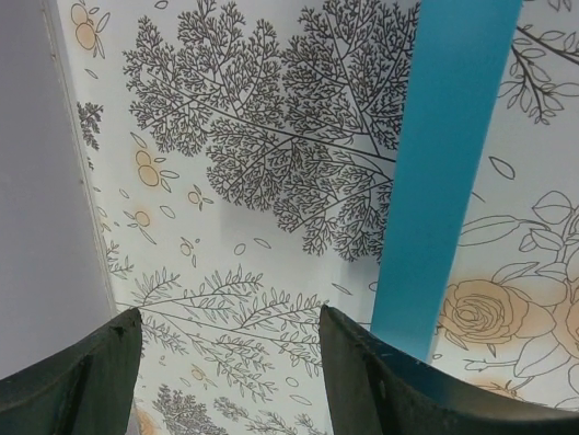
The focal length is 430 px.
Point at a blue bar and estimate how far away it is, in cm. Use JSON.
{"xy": [463, 37], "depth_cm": 10.1}
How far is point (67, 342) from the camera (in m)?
0.31
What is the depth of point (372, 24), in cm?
12.1
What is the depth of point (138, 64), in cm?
16.5
